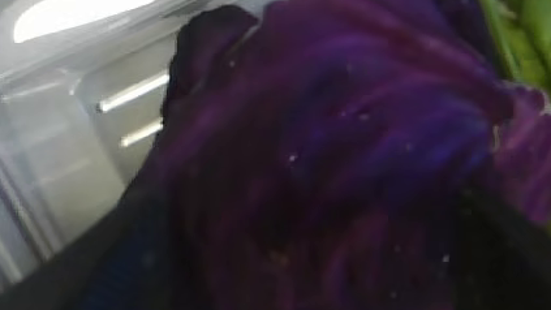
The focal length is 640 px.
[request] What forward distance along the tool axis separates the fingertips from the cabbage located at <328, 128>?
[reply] 0.016 m
